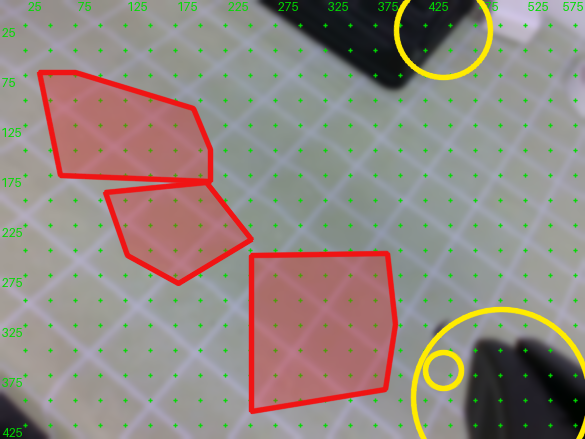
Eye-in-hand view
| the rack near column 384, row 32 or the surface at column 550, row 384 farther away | The rack near column 384, row 32. |
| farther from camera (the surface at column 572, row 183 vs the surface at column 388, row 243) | The surface at column 572, row 183. |
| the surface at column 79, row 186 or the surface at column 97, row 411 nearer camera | The surface at column 97, row 411. |
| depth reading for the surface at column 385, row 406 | 36.4 centimeters. |
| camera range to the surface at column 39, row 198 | 37.5 centimeters. |
